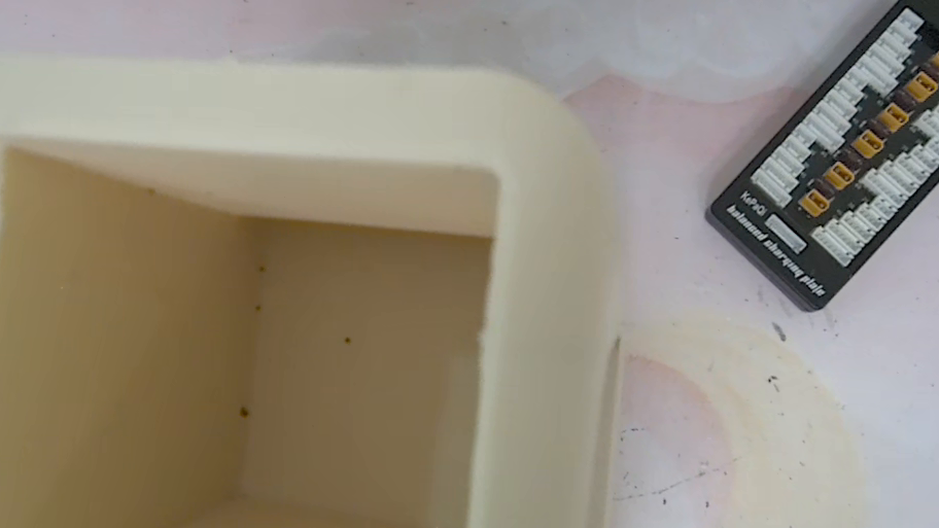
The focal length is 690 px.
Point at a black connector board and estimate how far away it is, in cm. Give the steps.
Location: (810, 208)
Edges: (815, 92), (926, 195)
Span in pixels = sqrt((926 - 815)**2 + (195 - 92)**2) = 151 px
True span ~ 6.7 cm
Distance from the camera = focal length * true span / span in pixels = 690 * 6.7 / 151 = 30.6 cm
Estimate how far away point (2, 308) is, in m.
0.077
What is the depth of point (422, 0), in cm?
38.4
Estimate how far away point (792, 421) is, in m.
0.333
